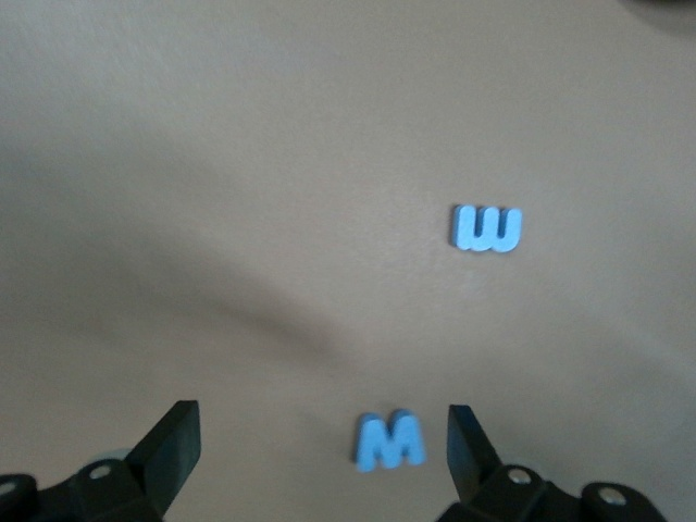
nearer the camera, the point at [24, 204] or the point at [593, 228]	The point at [24, 204]
